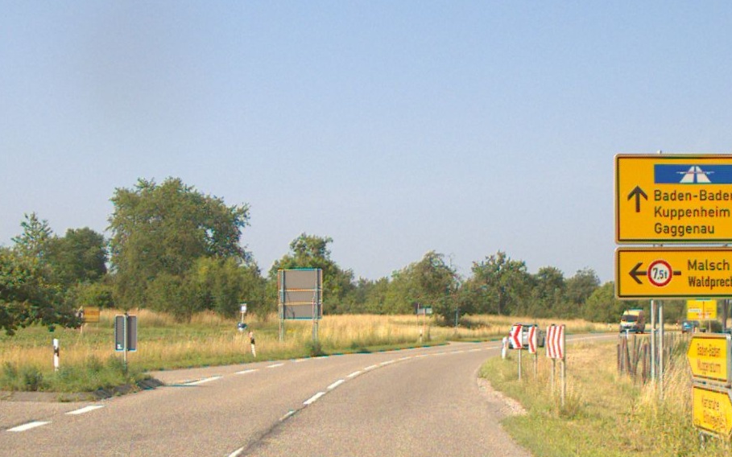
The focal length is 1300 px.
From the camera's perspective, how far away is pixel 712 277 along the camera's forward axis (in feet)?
60.1

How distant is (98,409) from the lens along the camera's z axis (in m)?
22.0

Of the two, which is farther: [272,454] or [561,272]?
[561,272]

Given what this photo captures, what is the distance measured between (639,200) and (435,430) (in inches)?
188

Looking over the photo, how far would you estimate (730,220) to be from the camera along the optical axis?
1840cm

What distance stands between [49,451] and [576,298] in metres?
7.57

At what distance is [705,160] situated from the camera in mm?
18533

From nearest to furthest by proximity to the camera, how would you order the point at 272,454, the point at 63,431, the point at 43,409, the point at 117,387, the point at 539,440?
the point at 272,454 → the point at 539,440 → the point at 63,431 → the point at 43,409 → the point at 117,387

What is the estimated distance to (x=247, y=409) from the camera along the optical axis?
2323 cm

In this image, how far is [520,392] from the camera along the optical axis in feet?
90.9

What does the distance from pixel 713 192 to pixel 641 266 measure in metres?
1.45

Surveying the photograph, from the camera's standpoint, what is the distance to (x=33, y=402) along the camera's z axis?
2348 centimetres

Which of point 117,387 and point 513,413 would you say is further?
point 117,387

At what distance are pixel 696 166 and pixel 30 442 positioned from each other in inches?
383

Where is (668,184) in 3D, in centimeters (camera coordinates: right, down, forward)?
(425, -58, 1834)

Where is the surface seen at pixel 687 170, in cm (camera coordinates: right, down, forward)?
(451, -77, 1838)

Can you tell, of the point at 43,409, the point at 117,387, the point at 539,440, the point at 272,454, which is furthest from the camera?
the point at 117,387

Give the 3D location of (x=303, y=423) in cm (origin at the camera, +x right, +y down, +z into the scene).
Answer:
(-97, 291, 2019)

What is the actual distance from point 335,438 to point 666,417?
437 centimetres

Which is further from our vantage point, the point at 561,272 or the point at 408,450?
the point at 561,272

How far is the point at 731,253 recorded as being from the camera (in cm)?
1835

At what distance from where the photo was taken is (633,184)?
60.0ft

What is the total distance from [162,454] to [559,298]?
6365 millimetres
